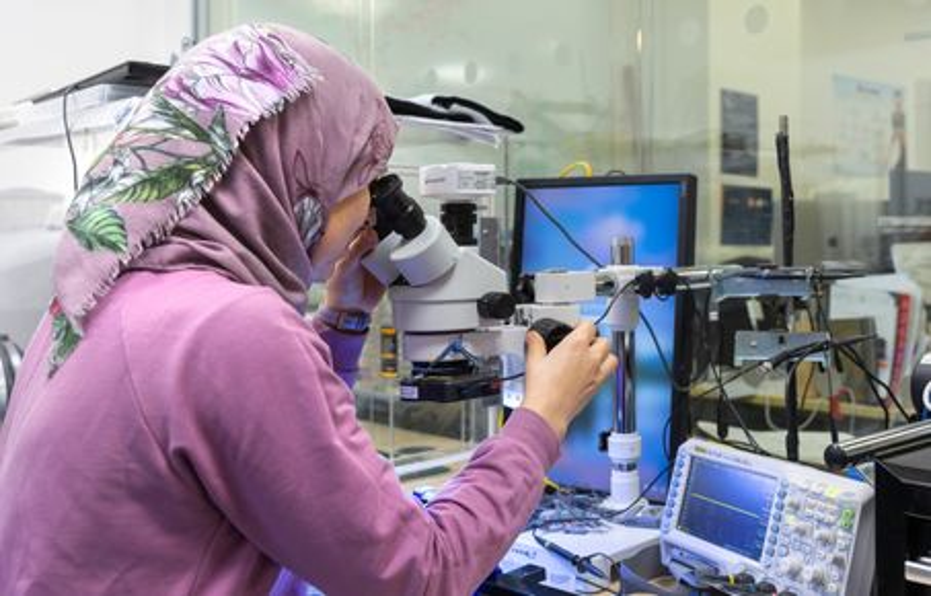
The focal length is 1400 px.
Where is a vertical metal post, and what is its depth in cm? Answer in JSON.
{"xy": [623, 352], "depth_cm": 179.3}
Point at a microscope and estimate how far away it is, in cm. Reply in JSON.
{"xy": [483, 309], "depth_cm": 148.6}
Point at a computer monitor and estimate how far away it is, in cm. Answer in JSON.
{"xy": [668, 319], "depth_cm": 189.3}
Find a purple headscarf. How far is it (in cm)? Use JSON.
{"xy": [222, 169], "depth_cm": 125.5}
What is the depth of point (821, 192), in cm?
263.3
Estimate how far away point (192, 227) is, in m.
1.248
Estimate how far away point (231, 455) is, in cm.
119.7
